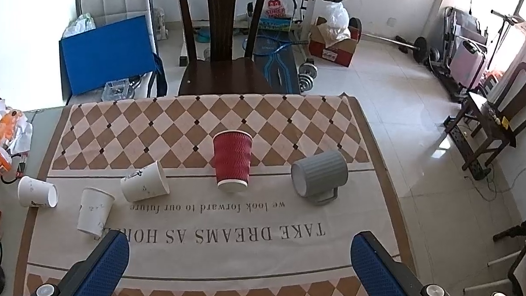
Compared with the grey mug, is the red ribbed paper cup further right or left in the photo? left
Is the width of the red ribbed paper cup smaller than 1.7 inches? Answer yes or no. No.
